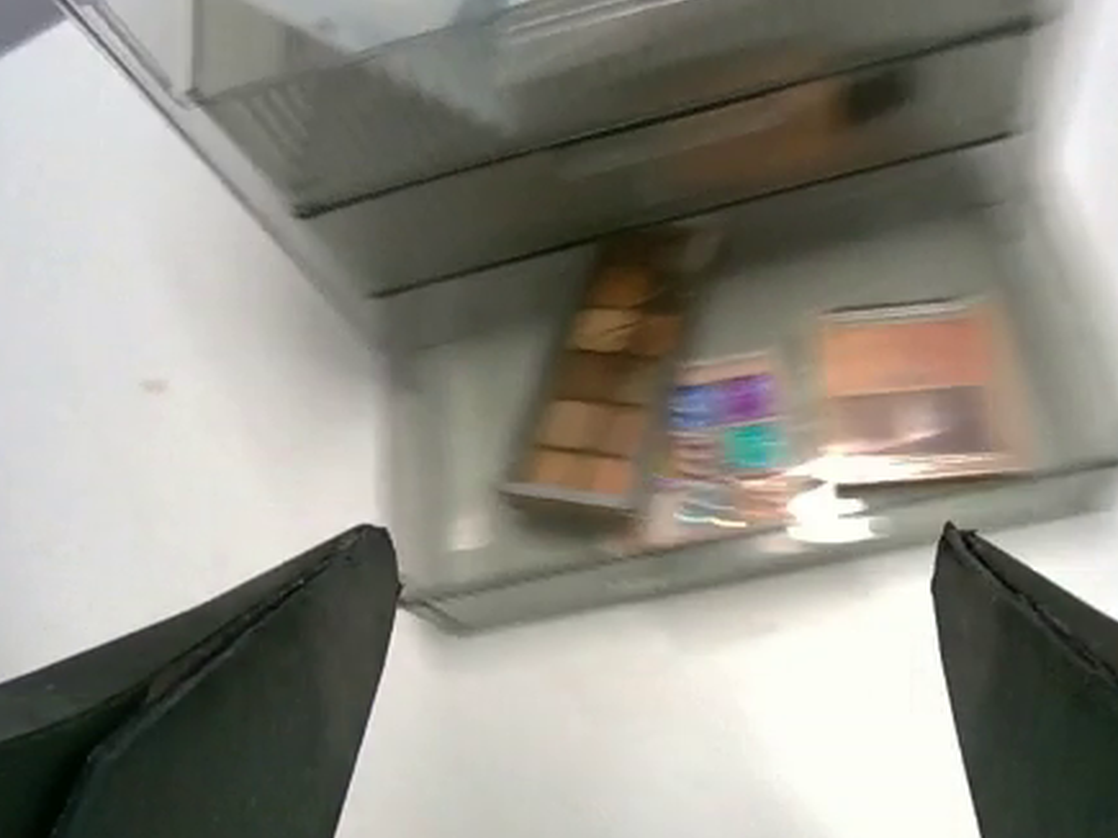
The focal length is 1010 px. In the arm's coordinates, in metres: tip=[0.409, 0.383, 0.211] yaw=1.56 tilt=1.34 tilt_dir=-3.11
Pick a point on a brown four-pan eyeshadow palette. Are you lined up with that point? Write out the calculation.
Brown four-pan eyeshadow palette: at (597, 425)
Where the gripper would land, going straight down: (793, 759)
Gap right in the image ≈ -0.061 m
Gap up in the image ≈ 0.107 m
Image right, in the arm's axes = (cos(yaw), sin(yaw)) = (cos(1.56), sin(1.56)) = (0.011, 1.000)
Image up, in the arm's axes = (-sin(yaw), cos(yaw)) = (-1.000, 0.011)
Move = gap right · image right + gap up · image up = -0.061 · (0.011, 1.000) + 0.107 · (-1.000, 0.011) = (-0.108, -0.060) m
New position = tip + move = (0.409, 0.383) + (-0.108, -0.060) = (0.301, 0.323) m
Length of the move = √((-0.108)² + (-0.060)²) = 0.124 m
Lined up (within 0.02 m)? 0.124 ≥ 0.02, so no
